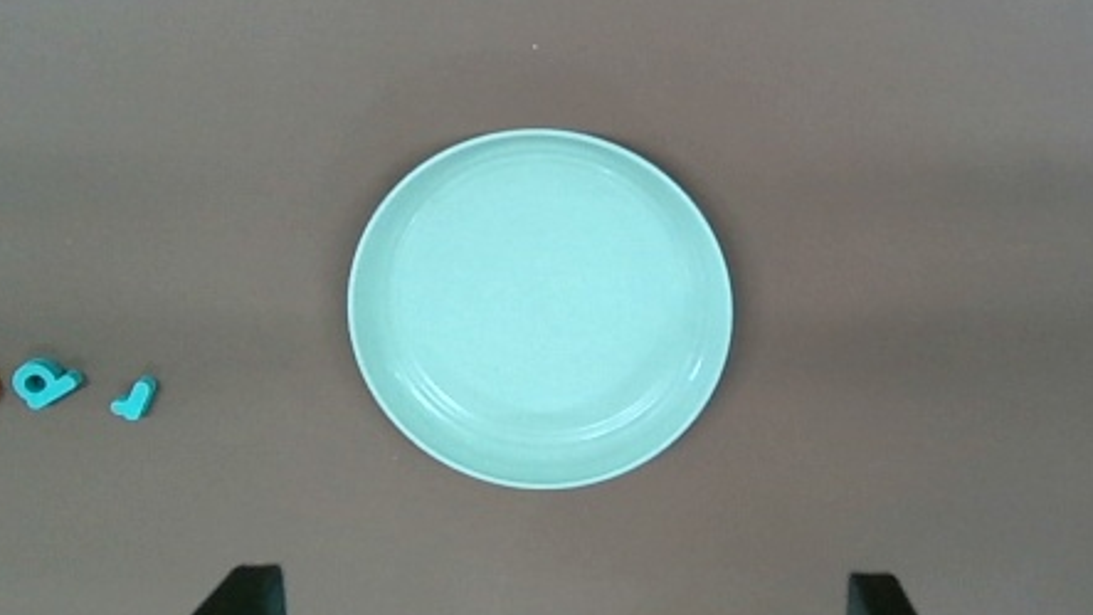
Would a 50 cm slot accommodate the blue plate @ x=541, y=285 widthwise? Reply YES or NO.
YES
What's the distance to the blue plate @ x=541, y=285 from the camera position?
I'd say 51.0 cm.
